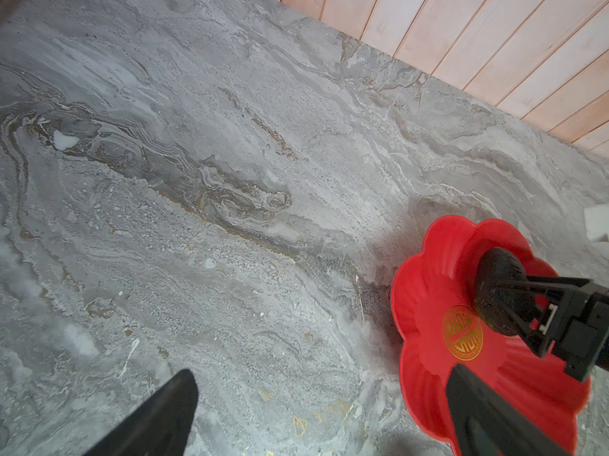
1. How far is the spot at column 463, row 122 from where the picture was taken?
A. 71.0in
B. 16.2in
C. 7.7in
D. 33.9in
B
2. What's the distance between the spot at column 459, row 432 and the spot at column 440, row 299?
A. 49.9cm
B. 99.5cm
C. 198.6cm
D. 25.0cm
D
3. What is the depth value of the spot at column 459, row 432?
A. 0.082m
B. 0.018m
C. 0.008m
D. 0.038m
A
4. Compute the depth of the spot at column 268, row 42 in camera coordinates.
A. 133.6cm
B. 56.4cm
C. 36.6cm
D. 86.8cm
C
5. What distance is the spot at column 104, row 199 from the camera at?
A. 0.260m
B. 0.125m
A
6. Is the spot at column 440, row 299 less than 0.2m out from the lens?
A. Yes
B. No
B
